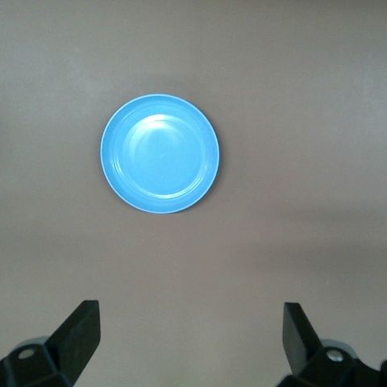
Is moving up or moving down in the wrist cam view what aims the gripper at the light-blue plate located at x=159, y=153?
up
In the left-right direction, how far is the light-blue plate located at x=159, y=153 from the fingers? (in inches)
left by 3.2
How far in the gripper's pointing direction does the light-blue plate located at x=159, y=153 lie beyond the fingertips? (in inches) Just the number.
15.2
